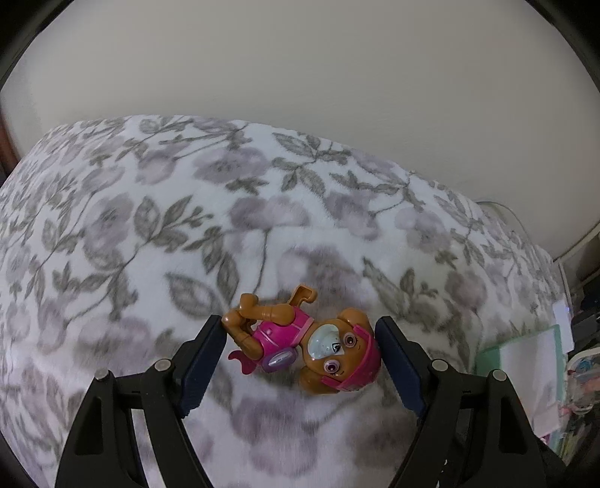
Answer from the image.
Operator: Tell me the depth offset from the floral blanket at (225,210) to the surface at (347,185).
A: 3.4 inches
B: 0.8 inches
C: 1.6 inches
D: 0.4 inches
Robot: C
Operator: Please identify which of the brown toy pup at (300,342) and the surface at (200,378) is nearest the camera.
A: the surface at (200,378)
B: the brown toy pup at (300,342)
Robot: A
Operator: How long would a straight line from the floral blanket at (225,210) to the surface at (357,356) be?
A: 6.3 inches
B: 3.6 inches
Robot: A
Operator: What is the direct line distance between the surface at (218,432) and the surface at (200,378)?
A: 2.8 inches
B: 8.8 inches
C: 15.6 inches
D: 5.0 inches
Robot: A
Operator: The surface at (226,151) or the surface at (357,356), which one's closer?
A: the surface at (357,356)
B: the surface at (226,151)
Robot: A
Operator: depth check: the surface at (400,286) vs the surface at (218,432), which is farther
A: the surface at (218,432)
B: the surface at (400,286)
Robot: B
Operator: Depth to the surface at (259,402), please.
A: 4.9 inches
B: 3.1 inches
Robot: A
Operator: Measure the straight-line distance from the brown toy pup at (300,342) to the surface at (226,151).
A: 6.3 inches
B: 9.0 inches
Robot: B
